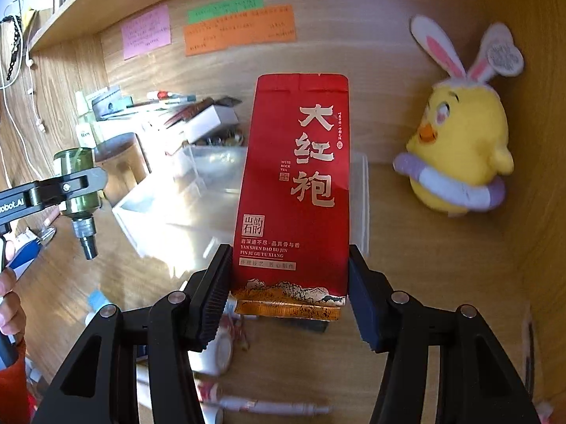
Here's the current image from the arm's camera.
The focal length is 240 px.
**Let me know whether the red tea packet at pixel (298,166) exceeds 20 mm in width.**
yes

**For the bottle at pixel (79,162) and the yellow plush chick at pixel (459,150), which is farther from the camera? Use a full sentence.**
Seen from the camera, of the bottle at pixel (79,162) and the yellow plush chick at pixel (459,150) the further one is the yellow plush chick.

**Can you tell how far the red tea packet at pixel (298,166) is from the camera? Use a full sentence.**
Judging by eye, the red tea packet at pixel (298,166) is 119 mm from the camera.

